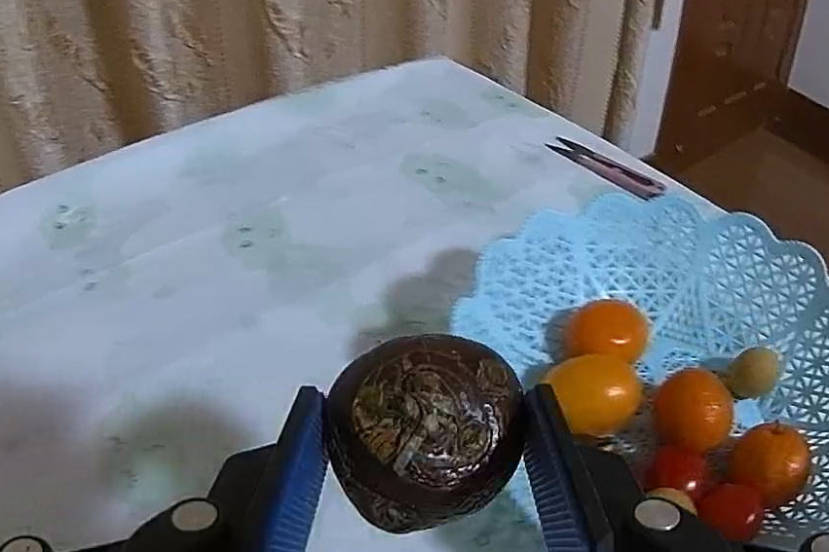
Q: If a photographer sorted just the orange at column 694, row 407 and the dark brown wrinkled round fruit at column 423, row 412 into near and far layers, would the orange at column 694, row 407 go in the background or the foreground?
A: the background
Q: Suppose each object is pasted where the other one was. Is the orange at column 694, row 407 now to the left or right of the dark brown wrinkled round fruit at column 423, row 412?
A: left
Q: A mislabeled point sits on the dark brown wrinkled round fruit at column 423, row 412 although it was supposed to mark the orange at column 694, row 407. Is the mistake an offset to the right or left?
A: left
